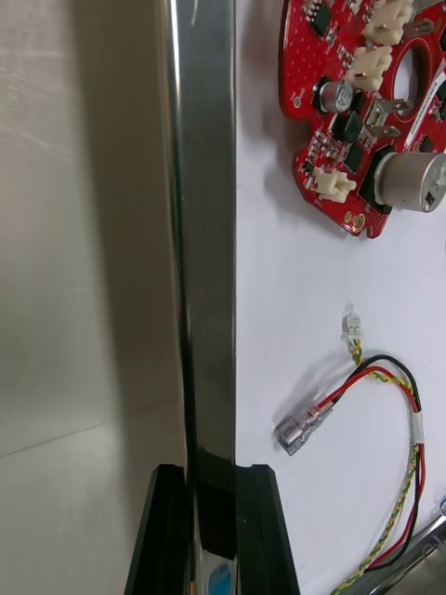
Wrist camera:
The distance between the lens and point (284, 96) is 9.1 cm.
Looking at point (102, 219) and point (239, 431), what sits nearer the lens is point (102, 219).
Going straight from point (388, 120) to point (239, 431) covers 11.7 cm.
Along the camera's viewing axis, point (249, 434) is 13.9 cm out.
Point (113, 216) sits 9.2 cm from the camera.
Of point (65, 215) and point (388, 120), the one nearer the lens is point (65, 215).
